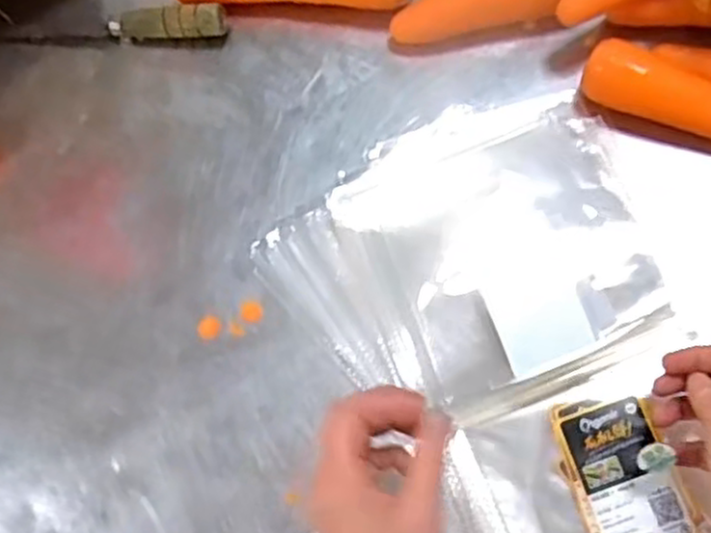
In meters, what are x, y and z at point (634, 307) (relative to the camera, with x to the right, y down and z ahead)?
(0.194, 0.029, 0.508)

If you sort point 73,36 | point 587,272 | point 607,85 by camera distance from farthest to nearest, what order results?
point 73,36
point 607,85
point 587,272

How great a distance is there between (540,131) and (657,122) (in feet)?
0.315

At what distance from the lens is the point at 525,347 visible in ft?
1.606

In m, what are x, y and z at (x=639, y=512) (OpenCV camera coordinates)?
(0.183, 0.159, 0.471)

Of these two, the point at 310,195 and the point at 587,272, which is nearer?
the point at 587,272

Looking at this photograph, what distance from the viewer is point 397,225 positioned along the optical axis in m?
0.554

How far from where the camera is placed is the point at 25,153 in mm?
650

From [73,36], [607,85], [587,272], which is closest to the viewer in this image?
[587,272]

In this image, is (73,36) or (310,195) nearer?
(310,195)

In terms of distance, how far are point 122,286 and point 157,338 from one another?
0.170 feet

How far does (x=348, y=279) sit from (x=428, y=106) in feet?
0.549

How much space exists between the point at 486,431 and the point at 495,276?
0.106m

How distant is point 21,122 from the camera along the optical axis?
0.660 meters

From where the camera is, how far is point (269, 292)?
23.08 inches

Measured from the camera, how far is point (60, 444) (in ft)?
1.880

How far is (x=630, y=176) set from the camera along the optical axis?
1.793 feet

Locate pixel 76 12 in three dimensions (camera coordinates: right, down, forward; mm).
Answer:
(-239, -221, 686)

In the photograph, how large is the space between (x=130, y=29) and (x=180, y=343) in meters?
0.274

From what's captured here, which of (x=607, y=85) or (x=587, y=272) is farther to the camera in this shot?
(x=607, y=85)

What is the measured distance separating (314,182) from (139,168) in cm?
14.4

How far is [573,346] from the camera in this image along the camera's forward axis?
0.494 metres

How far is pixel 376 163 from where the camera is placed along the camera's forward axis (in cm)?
59.5
